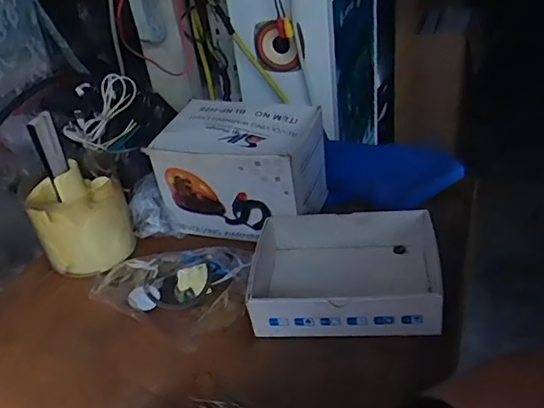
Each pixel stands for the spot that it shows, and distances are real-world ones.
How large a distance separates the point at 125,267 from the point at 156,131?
0.187 m

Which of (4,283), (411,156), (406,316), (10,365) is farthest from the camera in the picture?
(411,156)

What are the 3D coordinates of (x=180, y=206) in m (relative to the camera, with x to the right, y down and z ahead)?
(-0.127, 0.004, 0.712)

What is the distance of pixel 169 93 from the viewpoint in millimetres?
854

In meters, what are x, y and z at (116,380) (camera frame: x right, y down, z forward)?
(-0.162, 0.184, 0.535)

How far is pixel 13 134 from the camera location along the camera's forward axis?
754 mm

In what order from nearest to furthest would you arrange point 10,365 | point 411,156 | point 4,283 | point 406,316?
1. point 406,316
2. point 10,365
3. point 4,283
4. point 411,156

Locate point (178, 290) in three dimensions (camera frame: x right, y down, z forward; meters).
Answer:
(-0.112, 0.104, 0.622)

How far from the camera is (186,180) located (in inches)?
26.60

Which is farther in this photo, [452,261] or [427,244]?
[452,261]

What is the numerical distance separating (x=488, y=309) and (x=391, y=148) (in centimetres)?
103.7

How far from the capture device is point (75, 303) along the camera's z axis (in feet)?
2.082

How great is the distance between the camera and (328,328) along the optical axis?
548 millimetres

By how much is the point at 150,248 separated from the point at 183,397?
0.268 m

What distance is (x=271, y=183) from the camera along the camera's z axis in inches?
24.93

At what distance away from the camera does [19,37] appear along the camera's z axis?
820 millimetres

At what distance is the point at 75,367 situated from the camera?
55.8 cm

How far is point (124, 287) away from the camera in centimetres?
61.7

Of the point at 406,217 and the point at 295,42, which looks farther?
the point at 295,42

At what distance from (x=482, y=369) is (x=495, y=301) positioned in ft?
0.747

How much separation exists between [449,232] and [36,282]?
0.579m

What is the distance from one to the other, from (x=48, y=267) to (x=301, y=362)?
1.236ft

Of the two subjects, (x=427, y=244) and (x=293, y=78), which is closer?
(x=427, y=244)
